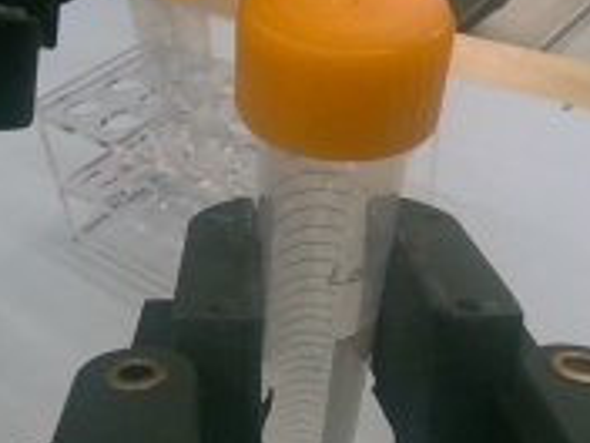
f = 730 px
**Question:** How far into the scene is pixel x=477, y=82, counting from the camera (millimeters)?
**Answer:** About 459 millimeters

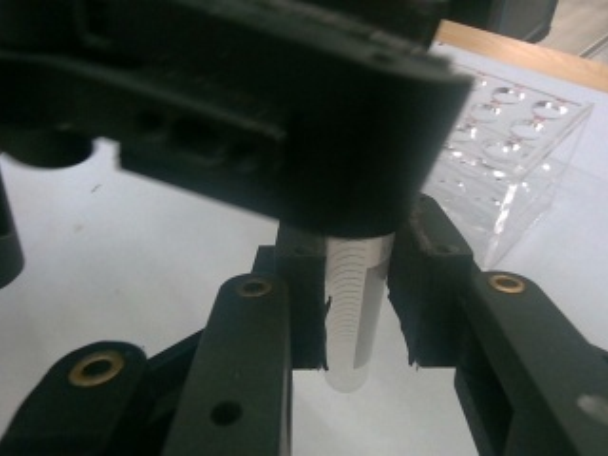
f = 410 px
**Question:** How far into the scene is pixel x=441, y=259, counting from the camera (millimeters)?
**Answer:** About 87 millimeters

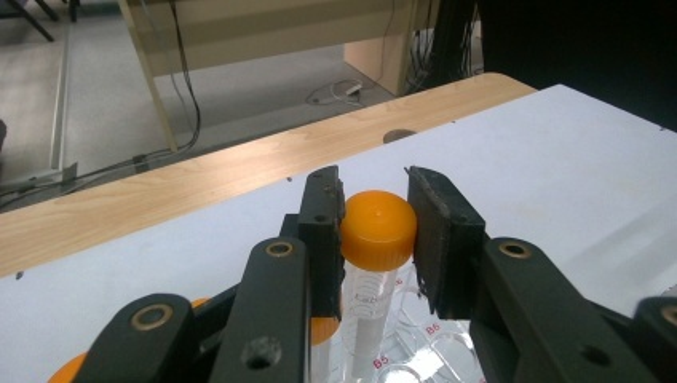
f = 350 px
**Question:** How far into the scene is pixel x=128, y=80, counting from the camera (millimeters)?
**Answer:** About 2043 millimeters

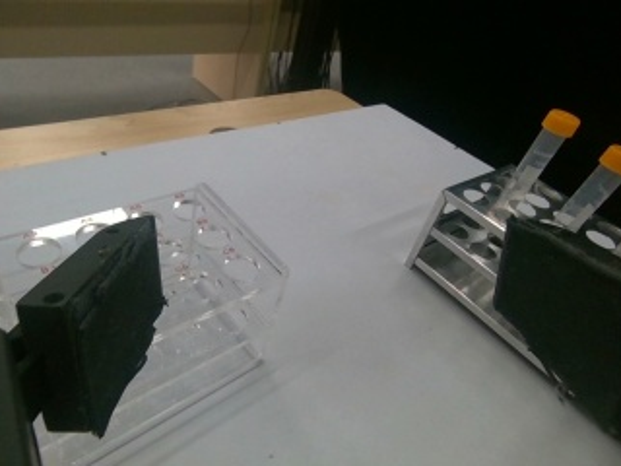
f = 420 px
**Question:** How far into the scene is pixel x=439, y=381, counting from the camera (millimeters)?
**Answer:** About 261 millimeters

